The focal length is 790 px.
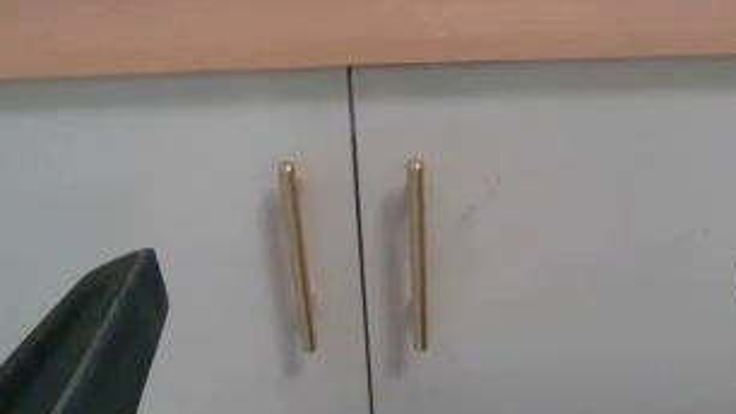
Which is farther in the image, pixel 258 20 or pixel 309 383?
pixel 309 383

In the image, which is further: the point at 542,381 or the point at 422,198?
the point at 542,381

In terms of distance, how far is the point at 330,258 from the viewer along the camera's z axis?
53.9 cm

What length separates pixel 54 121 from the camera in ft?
1.614

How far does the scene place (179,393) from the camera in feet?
1.974

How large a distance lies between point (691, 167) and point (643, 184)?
3.2 centimetres

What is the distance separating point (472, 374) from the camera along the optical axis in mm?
589

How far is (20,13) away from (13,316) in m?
0.210

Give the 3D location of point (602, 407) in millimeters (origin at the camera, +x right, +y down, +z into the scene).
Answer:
(189, 161, 605)

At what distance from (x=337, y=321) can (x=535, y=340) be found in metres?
0.148

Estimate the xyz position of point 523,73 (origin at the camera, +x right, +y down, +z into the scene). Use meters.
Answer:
(0.092, -0.078, 0.470)

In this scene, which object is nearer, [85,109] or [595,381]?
[85,109]

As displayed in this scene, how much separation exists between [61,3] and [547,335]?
1.374 feet

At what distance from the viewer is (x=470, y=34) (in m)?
0.456

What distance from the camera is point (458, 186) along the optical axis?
0.509m

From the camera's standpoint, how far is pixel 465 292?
55.2 cm

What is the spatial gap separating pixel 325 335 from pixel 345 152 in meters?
0.149

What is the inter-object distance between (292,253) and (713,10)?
11.97 inches

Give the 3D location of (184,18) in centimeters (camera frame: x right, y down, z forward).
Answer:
(-11.7, -12.0, 52.2)

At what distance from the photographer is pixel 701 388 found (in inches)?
23.39

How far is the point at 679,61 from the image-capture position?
1.524 ft
